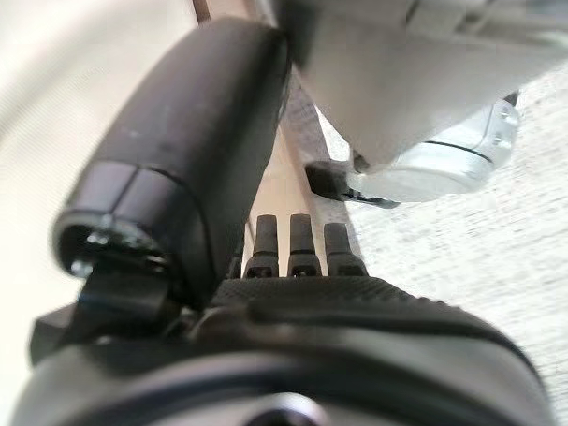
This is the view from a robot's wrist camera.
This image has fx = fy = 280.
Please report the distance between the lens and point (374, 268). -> Around 56.1 centimetres
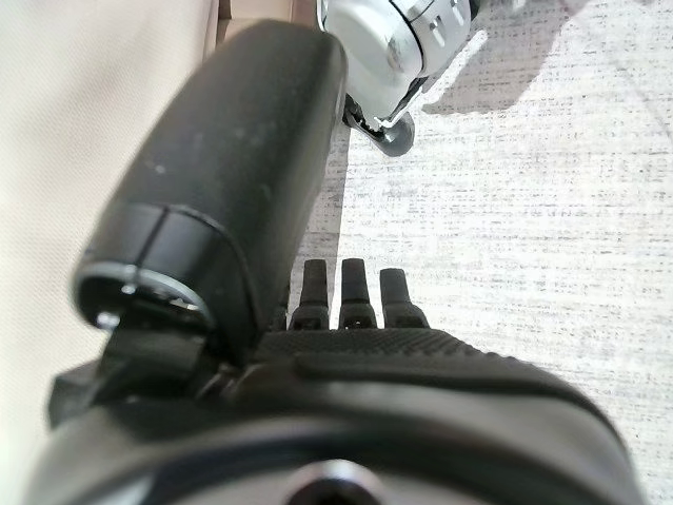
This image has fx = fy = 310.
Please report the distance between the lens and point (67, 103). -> Around 29.5 centimetres
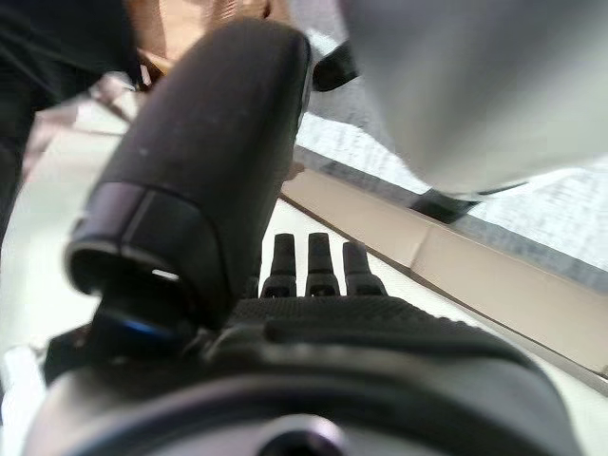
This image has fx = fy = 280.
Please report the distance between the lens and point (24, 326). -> Around 41.3 centimetres
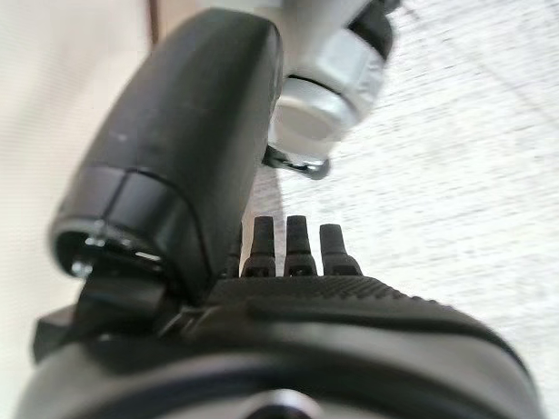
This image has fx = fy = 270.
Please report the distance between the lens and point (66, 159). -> Around 29.3 centimetres
